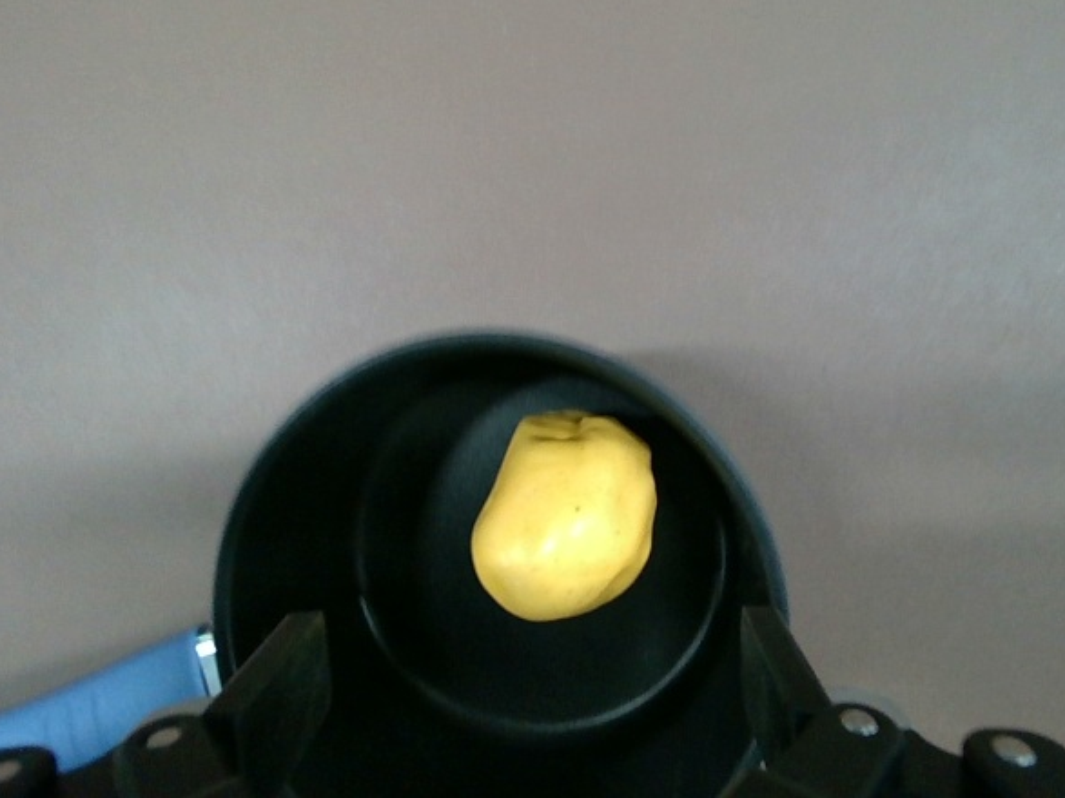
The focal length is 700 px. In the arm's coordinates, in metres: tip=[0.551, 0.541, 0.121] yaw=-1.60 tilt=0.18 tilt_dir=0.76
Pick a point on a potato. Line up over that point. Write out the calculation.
Potato: at (563, 517)
Spot straight below the gripper: (564, 567)
Gap right in the image ≈ 0.000 m
Gap up in the image ≈ 0.015 m
Image right, in the arm's axes = (cos(yaw), sin(yaw)) = (cos(-1.60), sin(-1.60)) = (-0.029, -1.000)
Image up, in the arm's axes = (-sin(yaw), cos(yaw)) = (1.000, -0.029)
Move = gap right × image right + gap up × image up = 0.000 × (-0.029, -1.000) + 0.015 × (1.000, -0.029) = (0.015, 0.000) m
New position = tip + move = (0.551, 0.541) + (0.015, 0.000) = (0.566, 0.541) m
Length of the move = √(0.015² + 0.000²) = 0.015 m
Lined up already (within 0.02 m)? 0.015 < 0.02, so yes
